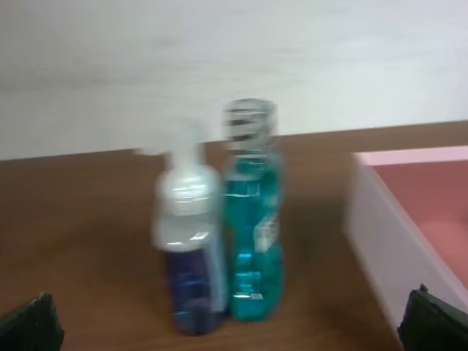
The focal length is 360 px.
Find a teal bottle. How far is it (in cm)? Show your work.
Pixel: (253, 175)
Edge pixels: (224, 210), (278, 209)
Apparent span = √((278 - 224)² + (210 - 209)²) = 54 px
Actual span ≈ 4.0 cm
Depth = focal length × actual span / apparent span = 360 × 4.0 / 54 = 26.7 cm
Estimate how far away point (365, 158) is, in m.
0.347
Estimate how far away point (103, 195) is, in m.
0.489
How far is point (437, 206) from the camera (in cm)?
38.0
